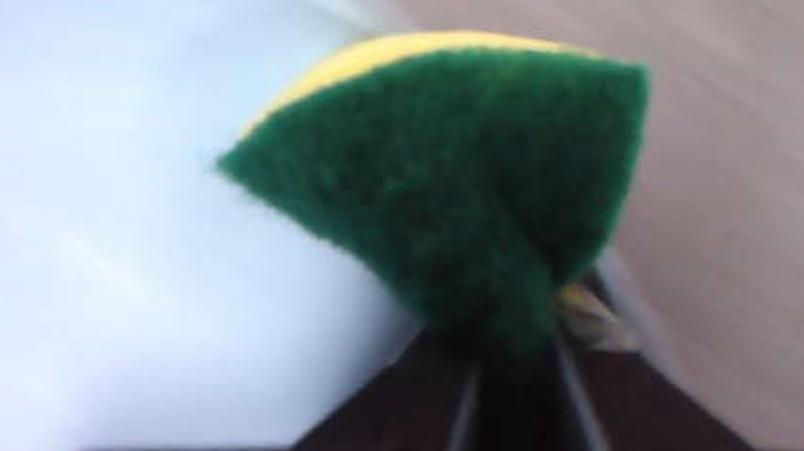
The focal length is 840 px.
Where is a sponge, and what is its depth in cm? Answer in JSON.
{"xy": [461, 159], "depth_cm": 10.6}
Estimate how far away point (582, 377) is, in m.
0.094
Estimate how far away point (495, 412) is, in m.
0.107
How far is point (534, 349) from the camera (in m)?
0.106
